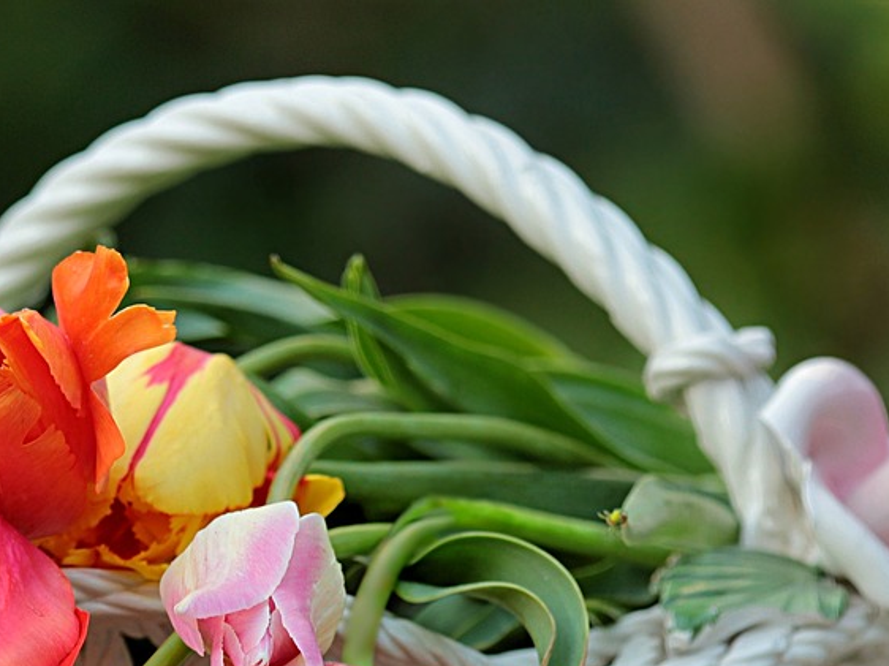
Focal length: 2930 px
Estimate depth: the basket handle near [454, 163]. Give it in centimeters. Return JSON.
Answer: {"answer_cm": 68.5}
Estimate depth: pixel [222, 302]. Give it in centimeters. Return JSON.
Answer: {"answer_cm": 71.2}
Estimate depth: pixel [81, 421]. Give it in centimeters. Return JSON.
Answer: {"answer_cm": 53.2}
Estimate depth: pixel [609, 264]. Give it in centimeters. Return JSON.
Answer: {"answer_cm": 67.6}
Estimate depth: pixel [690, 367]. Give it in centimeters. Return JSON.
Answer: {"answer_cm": 65.8}
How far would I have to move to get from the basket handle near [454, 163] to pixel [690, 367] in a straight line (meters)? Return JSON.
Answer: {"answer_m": 0.075}
